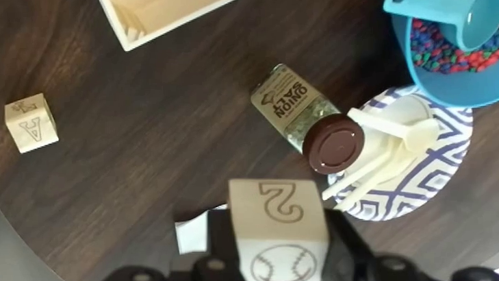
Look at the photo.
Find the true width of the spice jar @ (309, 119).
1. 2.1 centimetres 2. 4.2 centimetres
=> 2. 4.2 centimetres
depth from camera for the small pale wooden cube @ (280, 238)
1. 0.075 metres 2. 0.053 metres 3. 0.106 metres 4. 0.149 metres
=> 4. 0.149 metres
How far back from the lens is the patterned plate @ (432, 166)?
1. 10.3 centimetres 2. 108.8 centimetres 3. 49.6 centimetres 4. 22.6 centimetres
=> 3. 49.6 centimetres
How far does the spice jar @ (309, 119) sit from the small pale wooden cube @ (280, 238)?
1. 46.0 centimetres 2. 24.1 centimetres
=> 2. 24.1 centimetres
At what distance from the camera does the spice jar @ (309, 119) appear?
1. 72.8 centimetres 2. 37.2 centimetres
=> 2. 37.2 centimetres
